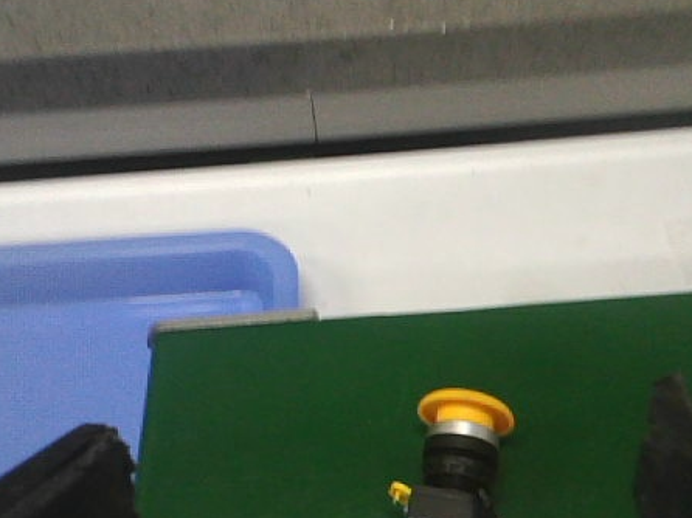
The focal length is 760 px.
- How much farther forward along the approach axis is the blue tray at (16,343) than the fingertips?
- 11.2in along the approach axis.
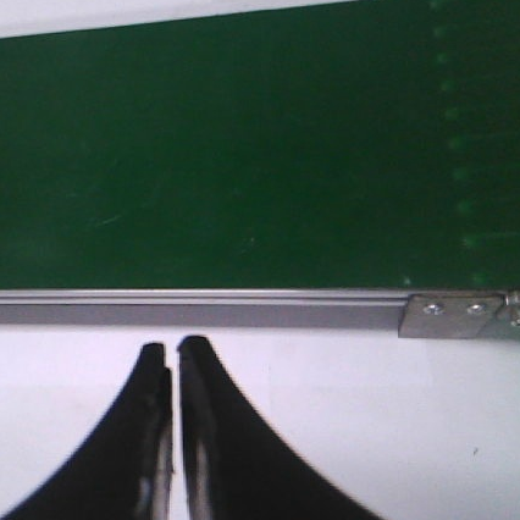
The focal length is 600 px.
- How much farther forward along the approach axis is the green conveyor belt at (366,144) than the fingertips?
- 6.4in along the approach axis.
